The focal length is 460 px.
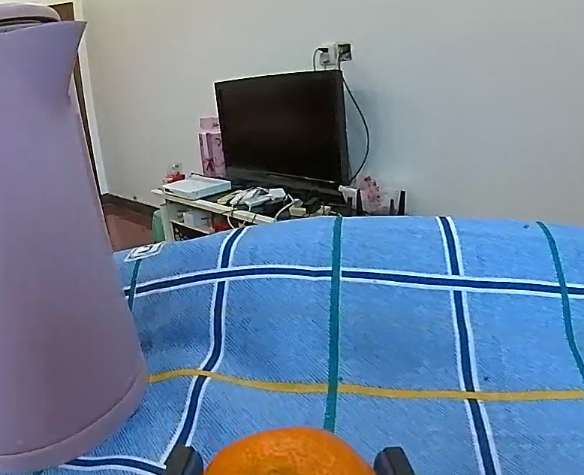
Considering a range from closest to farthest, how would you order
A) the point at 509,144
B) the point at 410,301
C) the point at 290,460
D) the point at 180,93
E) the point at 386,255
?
the point at 290,460
the point at 410,301
the point at 386,255
the point at 509,144
the point at 180,93

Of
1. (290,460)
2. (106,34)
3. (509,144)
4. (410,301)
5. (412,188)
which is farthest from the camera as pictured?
(106,34)

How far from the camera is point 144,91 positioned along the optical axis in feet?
10.275

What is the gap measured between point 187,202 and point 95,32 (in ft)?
8.352

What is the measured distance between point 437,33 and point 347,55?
0.416 meters

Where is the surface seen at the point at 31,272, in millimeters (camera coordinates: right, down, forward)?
(-119, 11, 188)

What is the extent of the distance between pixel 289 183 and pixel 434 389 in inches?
68.67

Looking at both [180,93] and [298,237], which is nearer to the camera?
[298,237]

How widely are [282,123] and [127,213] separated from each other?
7.872ft

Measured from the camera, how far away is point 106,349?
22.7 centimetres

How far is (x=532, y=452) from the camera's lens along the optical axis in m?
0.187

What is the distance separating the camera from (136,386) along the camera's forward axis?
0.818 feet

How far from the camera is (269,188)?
2069 millimetres

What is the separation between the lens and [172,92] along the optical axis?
111.03 inches

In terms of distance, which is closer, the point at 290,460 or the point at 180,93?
the point at 290,460

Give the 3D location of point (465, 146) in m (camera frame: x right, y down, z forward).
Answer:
(0.566, -0.321, 1.441)

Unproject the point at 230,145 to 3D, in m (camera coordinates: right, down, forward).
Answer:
(-0.296, -0.455, 2.220)

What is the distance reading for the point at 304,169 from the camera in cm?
188.6

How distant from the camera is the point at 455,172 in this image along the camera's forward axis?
4.918 ft

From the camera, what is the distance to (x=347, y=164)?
5.641 ft

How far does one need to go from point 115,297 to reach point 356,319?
0.468ft

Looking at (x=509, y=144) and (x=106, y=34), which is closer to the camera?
(x=509, y=144)

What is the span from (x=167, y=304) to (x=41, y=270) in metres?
0.131
